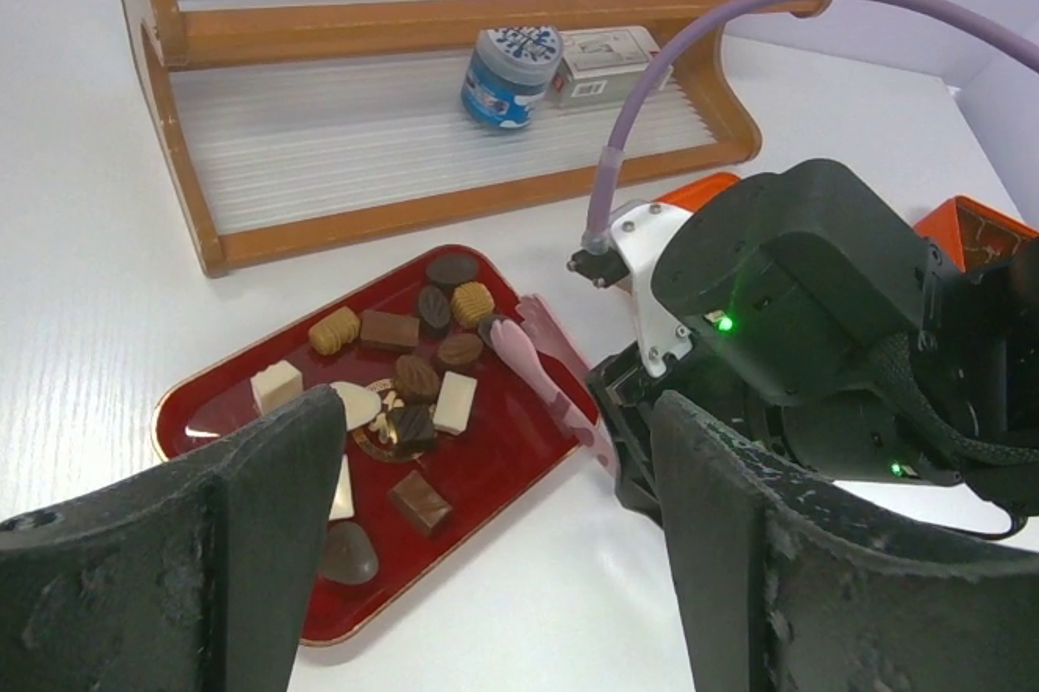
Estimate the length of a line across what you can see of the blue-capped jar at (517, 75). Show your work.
True size ≈ 6.2 cm
Endpoints: (470, 59), (547, 85)
Size in the image = √((547 − 470)² + (85 − 59)²) = 81 px
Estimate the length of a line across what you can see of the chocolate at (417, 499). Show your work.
True size ≈ 3.4 cm
Endpoints: (400, 482), (441, 525)
Size in the image = √((441 − 400)² + (525 − 482)²) = 59 px
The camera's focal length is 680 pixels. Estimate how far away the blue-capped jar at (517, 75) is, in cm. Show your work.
Distance = focal length × true size / size in the image = 680 × 6.2 / 81 = 52.0 cm
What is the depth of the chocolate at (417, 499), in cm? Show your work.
Distance = focal length × true size / size in the image = 680 × 3.4 / 59 = 39.2 cm
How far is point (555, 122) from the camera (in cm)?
59.2
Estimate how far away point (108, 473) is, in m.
0.36
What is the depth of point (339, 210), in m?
0.48
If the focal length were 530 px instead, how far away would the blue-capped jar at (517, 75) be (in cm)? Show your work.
Distance = focal length × true size / size in the image = 530 × 6.2 / 81 = 40.6 cm
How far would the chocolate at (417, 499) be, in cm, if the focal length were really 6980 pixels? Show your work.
Distance = focal length × true size / size in the image = 6980 × 3.4 / 59 = 402.2 cm
